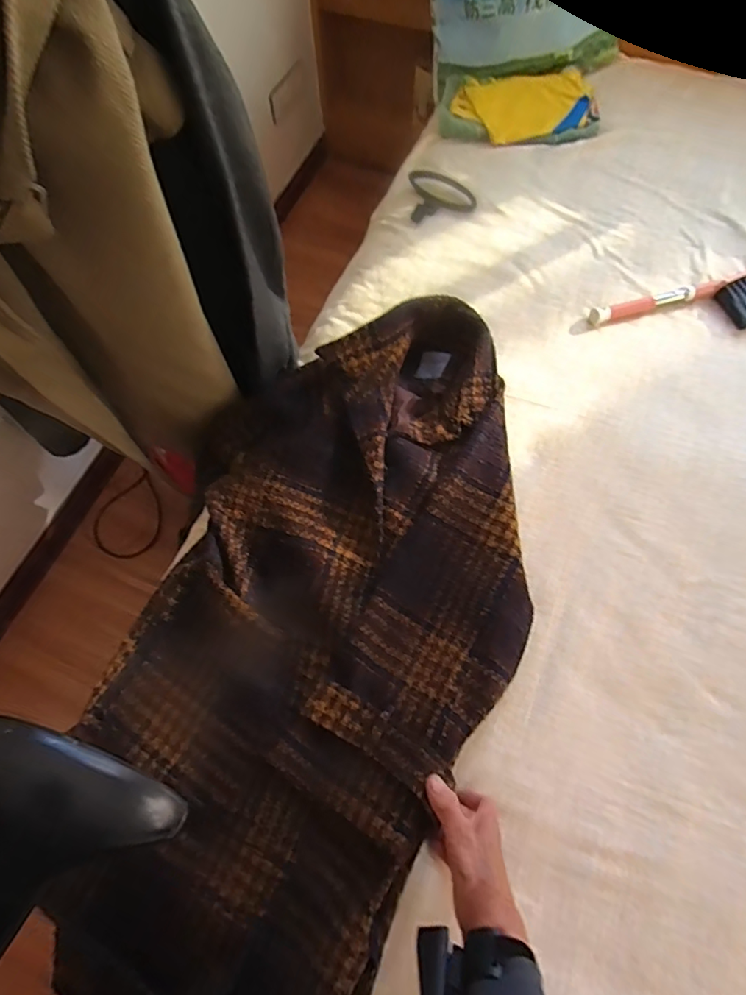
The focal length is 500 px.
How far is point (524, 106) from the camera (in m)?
1.010
